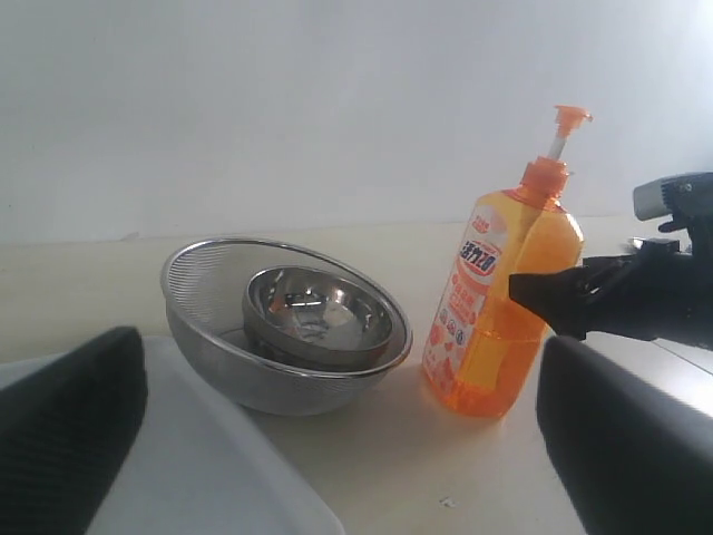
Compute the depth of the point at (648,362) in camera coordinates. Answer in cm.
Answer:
71.4 cm
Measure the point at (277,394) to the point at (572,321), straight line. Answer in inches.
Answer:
8.6 in
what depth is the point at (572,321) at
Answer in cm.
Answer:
40.4 cm
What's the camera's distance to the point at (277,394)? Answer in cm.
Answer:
37.8 cm
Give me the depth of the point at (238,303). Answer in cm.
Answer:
46.4 cm
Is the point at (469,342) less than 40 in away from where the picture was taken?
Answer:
Yes
